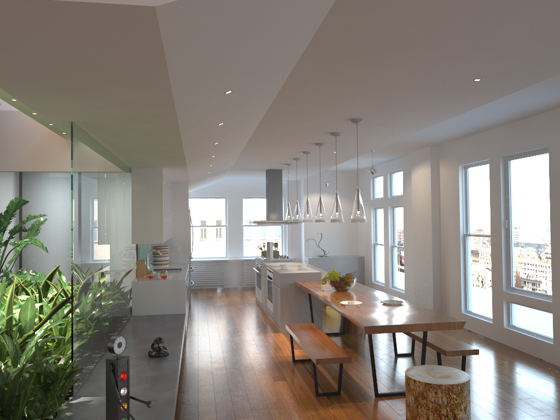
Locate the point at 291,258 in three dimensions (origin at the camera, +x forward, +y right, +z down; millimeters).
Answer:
(11541, 280, 1152)

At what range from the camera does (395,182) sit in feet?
31.2

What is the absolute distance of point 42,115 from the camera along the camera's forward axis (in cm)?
318

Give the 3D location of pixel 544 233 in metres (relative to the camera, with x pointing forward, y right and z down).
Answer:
(5.41, 2.95, 0.27)

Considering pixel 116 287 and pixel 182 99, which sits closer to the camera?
pixel 182 99

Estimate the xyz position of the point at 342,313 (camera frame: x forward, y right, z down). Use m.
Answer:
(4.63, 0.60, 0.98)

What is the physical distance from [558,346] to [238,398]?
342cm

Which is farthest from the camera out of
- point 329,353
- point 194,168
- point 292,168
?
point 292,168

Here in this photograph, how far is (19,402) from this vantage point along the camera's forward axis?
8.11ft

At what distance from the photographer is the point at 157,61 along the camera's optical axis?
7.01 feet

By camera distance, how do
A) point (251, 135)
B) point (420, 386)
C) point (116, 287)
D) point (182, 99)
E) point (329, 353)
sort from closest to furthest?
point (182, 99) < point (420, 386) < point (329, 353) < point (116, 287) < point (251, 135)

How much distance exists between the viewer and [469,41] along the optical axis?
2642mm

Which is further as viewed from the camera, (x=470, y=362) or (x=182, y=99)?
(x=470, y=362)

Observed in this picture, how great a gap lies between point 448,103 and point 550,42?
4.57 ft

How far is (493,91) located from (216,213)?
28.2 ft

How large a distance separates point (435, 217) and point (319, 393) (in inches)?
165

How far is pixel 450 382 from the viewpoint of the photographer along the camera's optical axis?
343 cm

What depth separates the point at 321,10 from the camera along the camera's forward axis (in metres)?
2.20

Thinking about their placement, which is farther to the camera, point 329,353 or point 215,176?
point 215,176

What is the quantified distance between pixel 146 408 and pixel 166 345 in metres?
1.60

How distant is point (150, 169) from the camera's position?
6.28 m

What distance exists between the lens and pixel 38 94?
267 cm

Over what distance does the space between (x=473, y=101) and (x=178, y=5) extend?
10.0 ft
